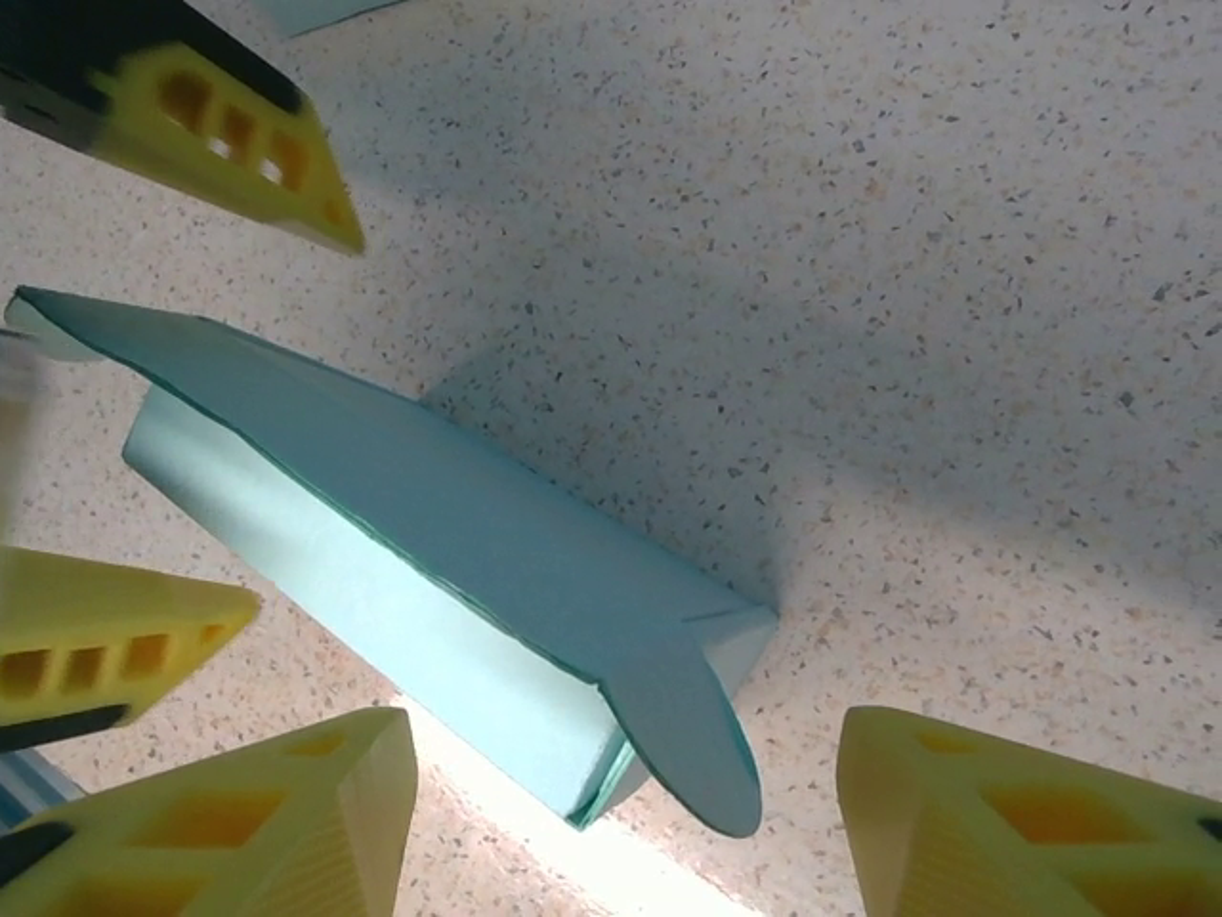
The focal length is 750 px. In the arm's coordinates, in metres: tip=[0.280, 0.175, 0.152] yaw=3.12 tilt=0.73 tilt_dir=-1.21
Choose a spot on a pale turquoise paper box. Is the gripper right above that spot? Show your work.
Pale turquoise paper box: pixel (531, 682)
Spot straight below the gripper: (650, 731)
Error right in the picture ≈ -0.032 m
Error up in the picture ≈ 0.004 m
Picture right, in the arm's axes = (cos(yaw), sin(yaw)) = (cos(3.12), sin(3.12)) = (-1.000, 0.022)
Picture up, in the arm's axes = (-sin(yaw), cos(yaw)) = (-0.022, -1.000)
Move = error right × picture right + error up × picture up = -0.032 × (-1.000, 0.022) + 0.004 × (-0.022, -1.000) = (0.032, -0.005) m
Target = tip + move = (0.280, 0.175) + (0.032, -0.005) = (0.312, 0.170) m
Length of the move = √(0.032² + (-0.005)²) = 0.032 m
Lined up (within 0.02 m)? 0.032 ≥ 0.02, so no
